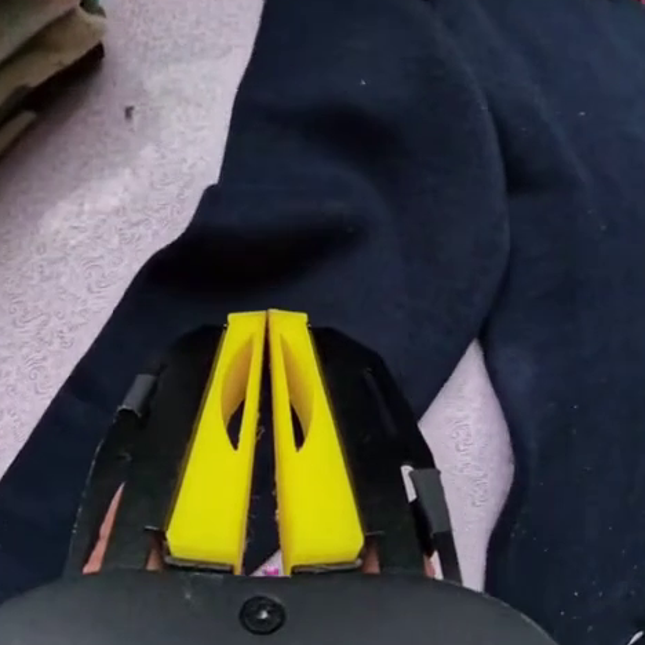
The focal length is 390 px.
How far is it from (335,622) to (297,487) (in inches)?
1.14

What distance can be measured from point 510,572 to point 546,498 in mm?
68

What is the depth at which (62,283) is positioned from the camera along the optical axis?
21.9 centimetres

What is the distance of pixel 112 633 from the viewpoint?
39 millimetres

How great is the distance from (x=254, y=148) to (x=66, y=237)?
143mm

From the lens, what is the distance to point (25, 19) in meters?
0.14

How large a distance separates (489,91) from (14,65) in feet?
1.17

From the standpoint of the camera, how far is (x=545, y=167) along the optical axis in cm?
28.9

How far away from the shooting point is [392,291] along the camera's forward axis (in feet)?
0.84

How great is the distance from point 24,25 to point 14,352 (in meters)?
0.22

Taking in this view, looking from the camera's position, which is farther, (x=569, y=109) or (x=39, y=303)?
(x=569, y=109)

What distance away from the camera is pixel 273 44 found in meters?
0.25

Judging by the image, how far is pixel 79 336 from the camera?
219mm

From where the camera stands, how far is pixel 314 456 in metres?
0.08

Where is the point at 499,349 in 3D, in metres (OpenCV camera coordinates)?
(0.132, 0.019, 0.274)

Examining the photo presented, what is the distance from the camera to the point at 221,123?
0.804ft

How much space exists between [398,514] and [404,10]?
35.6 cm

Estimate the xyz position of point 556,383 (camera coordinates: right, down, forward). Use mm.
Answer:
(188, 47, 281)

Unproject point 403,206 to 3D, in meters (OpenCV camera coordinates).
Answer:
(0.057, -0.080, 0.262)

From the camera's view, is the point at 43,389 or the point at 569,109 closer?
the point at 43,389
